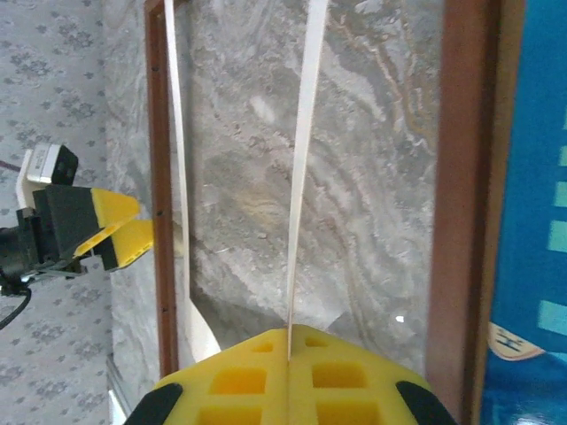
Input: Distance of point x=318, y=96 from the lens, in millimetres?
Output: The depth is 202 millimetres.
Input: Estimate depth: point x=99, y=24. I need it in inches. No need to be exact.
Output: Roughly 23 inches from the viewpoint.
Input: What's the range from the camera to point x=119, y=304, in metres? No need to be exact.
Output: It's 0.59 metres away.
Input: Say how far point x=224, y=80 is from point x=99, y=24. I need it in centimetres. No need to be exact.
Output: Somewhere around 46 centimetres.
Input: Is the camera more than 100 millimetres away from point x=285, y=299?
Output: yes
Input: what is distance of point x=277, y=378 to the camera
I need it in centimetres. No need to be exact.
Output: The depth is 6 centimetres.
